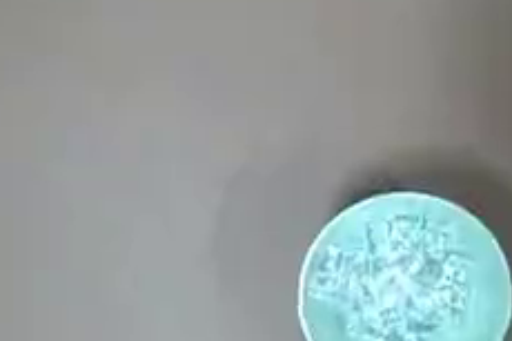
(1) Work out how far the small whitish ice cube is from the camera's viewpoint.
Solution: That's 57.3 cm.
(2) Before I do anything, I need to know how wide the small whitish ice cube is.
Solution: Close to 9.0 cm.
